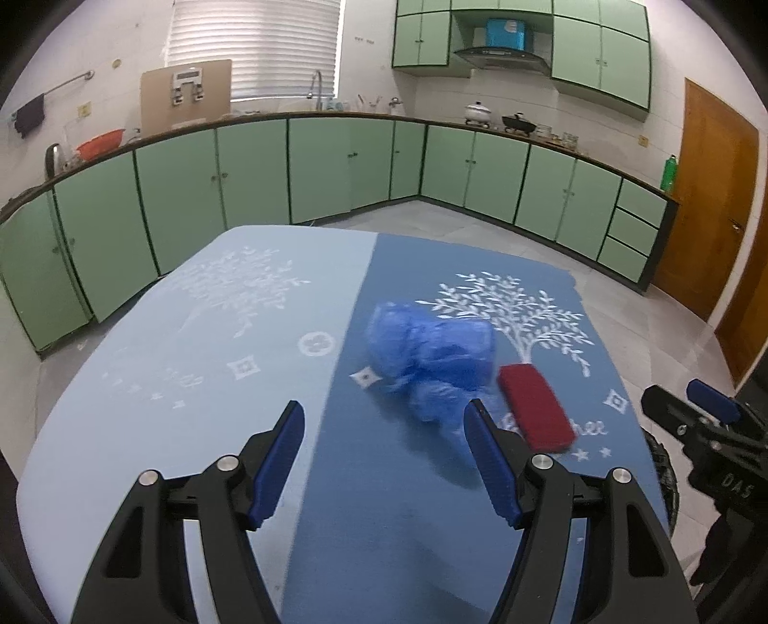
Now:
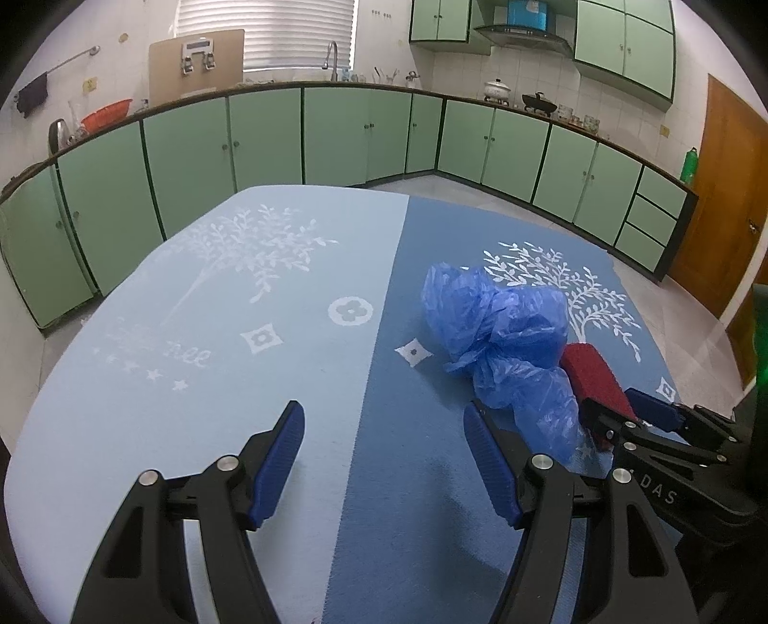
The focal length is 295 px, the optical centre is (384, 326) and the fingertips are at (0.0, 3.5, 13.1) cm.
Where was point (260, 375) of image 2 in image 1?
[242, 396]
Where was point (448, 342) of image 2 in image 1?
[388, 369]
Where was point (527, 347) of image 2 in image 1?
[448, 371]
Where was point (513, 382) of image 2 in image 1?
[439, 400]
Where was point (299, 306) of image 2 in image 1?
[275, 339]
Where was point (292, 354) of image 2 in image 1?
[267, 379]
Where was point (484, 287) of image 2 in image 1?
[414, 323]
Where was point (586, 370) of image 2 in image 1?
[522, 388]
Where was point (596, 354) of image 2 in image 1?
[535, 373]
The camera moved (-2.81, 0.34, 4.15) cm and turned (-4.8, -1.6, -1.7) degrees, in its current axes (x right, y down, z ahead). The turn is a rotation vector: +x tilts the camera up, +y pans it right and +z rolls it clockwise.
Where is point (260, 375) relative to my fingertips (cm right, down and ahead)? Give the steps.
In image 1: (242, 396)
Lens distortion: too large to triangulate
Estimated depth ≈ 16.5 cm
Right of the camera ≈ -7.5 cm
Down from the camera ≈ 2.9 cm
From the fingertips = (right, down, depth) − fingertips = (-7.5, 2.9, 16.5) − (0.0, 3.5, 13.1) = (-7.5, -0.6, 3.4) cm
If I closed now, would that point be between the fingertips? no
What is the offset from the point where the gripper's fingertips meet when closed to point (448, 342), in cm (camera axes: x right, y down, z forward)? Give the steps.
In image 1: (388, 369)
Lens distortion: small
Without the rotation = (388, 369) rotated by (4.8, 1.6, 1.7) degrees = (395, 344)
Disparity in x = 395 − 448 = -53 px
Pixels from centre = 395 − 384 = 11 px
Depth = (focal length × move right − pixels from centre × move ahead) / disparity = (295 × (-2.81) − 11 × 4.15) / (-53) = (-828.95 − 45.65) / (-53) = -874.6 / (-53) = 16.5 cm
Right of the camera = (x − centre x) × depth / focal length = (448 − 384) × 16.5 / 295 = 3.6 cm
Down from the camera = (y − centre y) × depth / focal length = (342 − 326) × 16.5 / 295 = 0.9 cm
From the fingertips = (right, down, depth) − fingertips = (3.6, 0.9, 16.5) − (0.0, 3.5, 13.1) = (3.6, -2.6, 3.4) cm
If I closed now, would that point be between the fingertips? no
